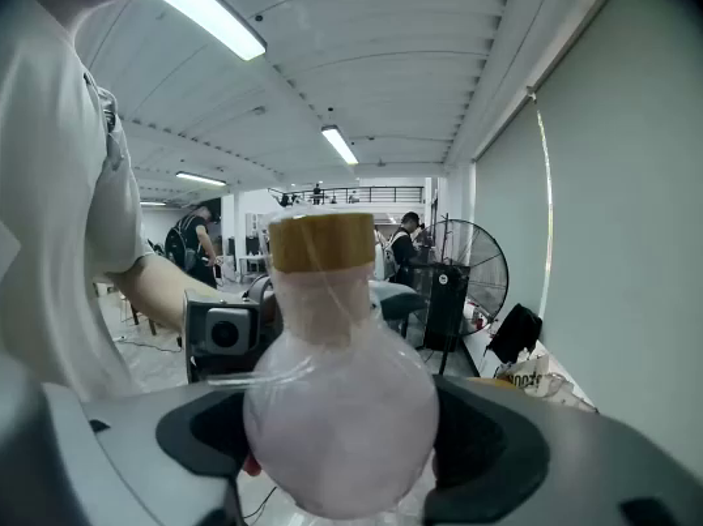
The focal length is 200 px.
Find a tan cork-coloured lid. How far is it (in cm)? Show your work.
Pixel: (323, 242)
Edge pixels: (320, 214), (323, 270)
Span in pixels = sqrt((323 - 320)**2 + (270 - 214)**2) = 56 px
Actual span ~ 2.0 cm
Depth = focal length * actual span / span in pixels = 200 * 2.0 / 56 = 7.1 cm
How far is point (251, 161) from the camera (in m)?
3.594
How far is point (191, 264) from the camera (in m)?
1.625
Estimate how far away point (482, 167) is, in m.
2.301
